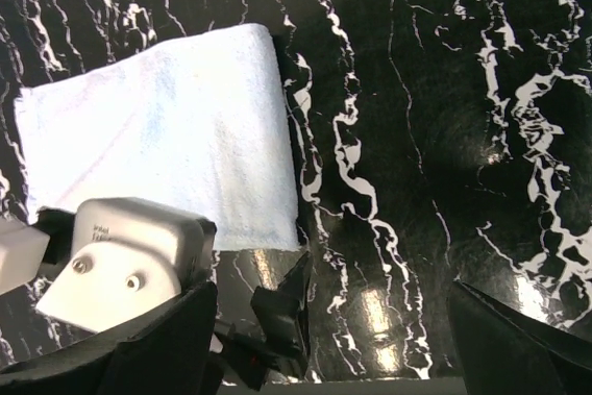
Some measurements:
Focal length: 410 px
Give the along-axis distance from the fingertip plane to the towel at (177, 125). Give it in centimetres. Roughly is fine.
24 centimetres or so.
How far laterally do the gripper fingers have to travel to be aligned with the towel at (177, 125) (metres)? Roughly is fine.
Probably 0.14 metres left.
